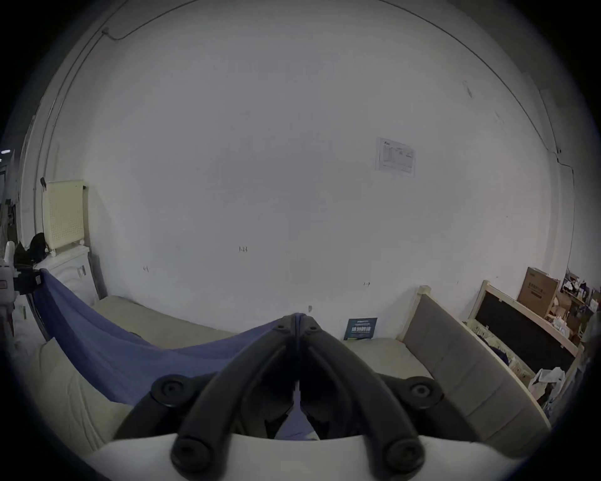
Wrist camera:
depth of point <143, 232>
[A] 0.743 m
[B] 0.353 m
[A] 0.743 m
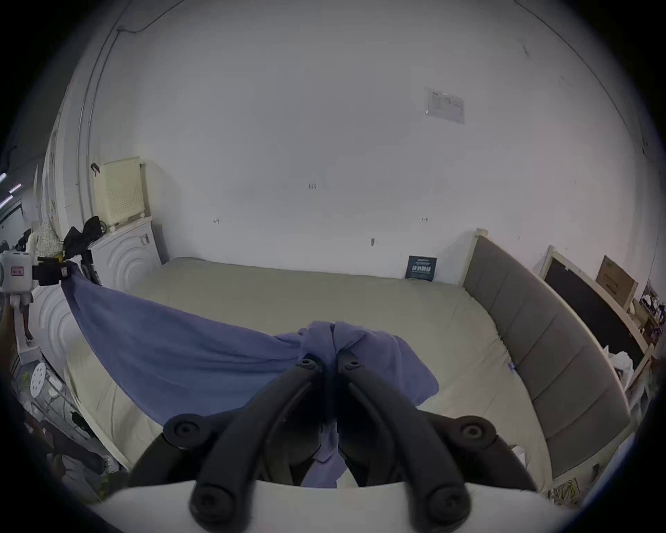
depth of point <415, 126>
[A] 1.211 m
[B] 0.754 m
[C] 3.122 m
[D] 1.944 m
[B] 0.754 m
